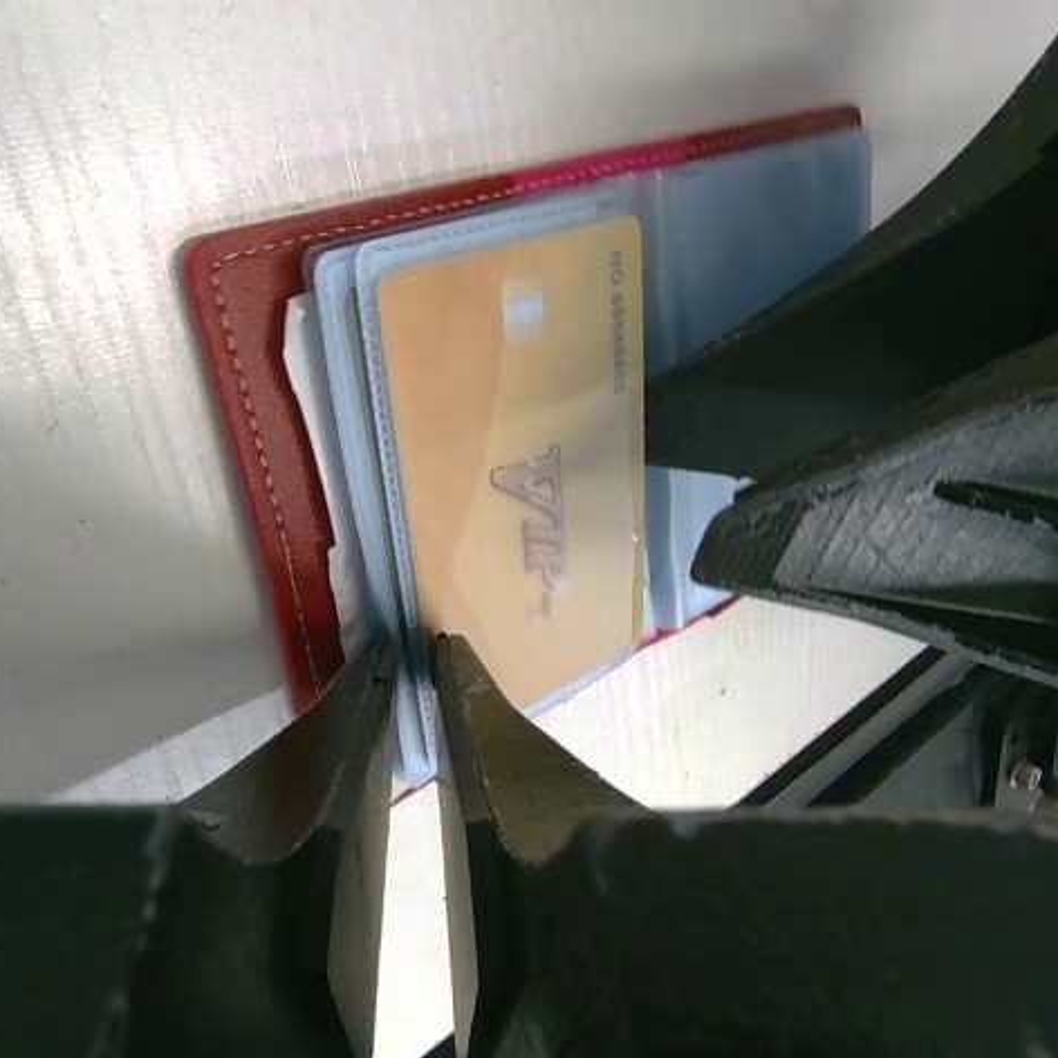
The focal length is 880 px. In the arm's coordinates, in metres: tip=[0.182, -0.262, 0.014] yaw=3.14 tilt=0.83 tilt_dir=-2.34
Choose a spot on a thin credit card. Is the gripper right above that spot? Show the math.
Thin credit card: at (509, 341)
Where the gripper would land: (412, 653)
Gap right in the image ~ 0.017 m
Gap up in the image ~ 0.050 m
Image right, in the arm's axes = (cos(yaw), sin(yaw)) = (cos(3.14), sin(3.14)) = (-1.000, 0.002)
Image up, in the arm's axes = (-sin(yaw), cos(yaw)) = (-0.002, -1.000)
Move = gap right * image right + gap up * image up = 0.017 * (-1.000, 0.002) + 0.050 * (-0.002, -1.000) = (-0.017, -0.050) m
Target = tip + move = (0.182, -0.262) + (-0.017, -0.050) = (0.165, -0.312) m
Distance to move = sqrt((-0.017)**2 + (-0.050)**2) = 0.053 m
Lined up (within 0.02 m)? 0.053 >= 0.02, so no
